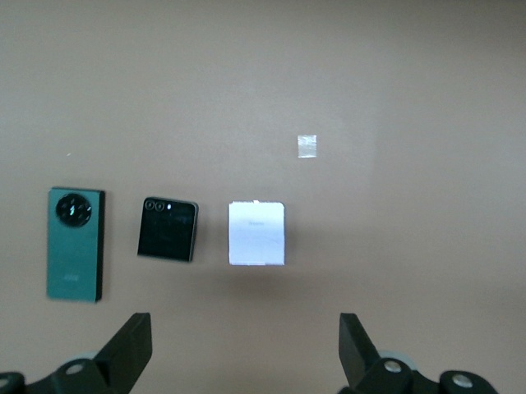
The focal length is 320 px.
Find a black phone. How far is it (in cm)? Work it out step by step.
Location: (168, 222)
Opposite edges: (164, 257), (171, 200)
Size in the image = sqrt((171 - 164)^2 + (257 - 200)^2) = 57 px
True size ≈ 7.9 cm
Depth = focal length * true size / size in the image = 320 * 7.9 / 57 = 44.4 cm
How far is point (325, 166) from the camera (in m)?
0.435
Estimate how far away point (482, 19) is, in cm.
42.0
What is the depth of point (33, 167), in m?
0.434
